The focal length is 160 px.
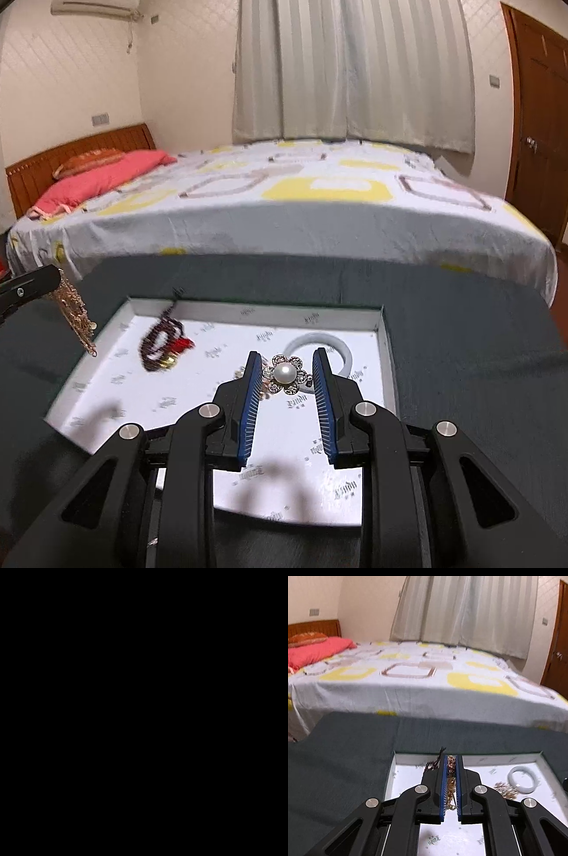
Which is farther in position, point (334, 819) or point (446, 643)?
point (446, 643)

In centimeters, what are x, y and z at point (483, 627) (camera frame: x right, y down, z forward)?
(57.8, -99.8, 146.9)

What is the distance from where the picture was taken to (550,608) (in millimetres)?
1219

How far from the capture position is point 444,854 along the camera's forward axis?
5.97 inches

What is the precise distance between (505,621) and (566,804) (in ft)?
6.056

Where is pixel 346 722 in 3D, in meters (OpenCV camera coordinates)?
(-0.252, 0.017, 0.441)

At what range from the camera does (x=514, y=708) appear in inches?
18.43

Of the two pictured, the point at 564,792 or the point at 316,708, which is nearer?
the point at 564,792

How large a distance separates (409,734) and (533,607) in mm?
2057

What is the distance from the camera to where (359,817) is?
0.169 feet

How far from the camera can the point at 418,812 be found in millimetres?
61

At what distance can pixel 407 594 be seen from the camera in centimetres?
137.7

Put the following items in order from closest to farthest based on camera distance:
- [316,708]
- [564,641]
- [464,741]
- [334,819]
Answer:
[334,819] → [464,741] → [316,708] → [564,641]

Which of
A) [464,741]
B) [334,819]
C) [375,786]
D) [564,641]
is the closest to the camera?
[334,819]

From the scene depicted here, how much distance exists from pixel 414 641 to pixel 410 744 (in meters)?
1.617

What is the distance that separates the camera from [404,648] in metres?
1.219

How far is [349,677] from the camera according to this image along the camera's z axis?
55.7 cm

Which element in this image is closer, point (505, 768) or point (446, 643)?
point (505, 768)

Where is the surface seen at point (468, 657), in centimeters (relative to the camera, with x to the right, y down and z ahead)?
(30.2, -45.9, 113.3)

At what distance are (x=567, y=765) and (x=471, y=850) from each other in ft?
1.166

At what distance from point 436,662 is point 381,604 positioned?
4.673 ft

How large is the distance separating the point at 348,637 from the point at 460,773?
2.251 meters

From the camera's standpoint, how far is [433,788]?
8.0 centimetres
